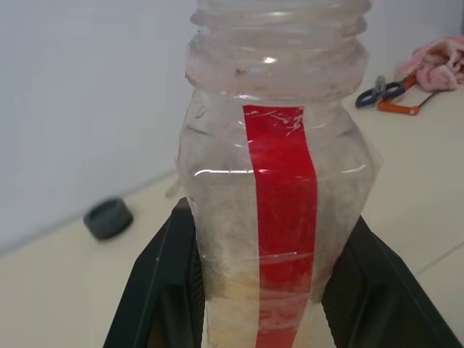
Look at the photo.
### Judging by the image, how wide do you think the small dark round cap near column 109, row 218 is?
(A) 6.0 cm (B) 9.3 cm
(A)

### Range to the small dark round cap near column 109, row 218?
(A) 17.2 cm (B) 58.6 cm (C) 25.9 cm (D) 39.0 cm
(D)

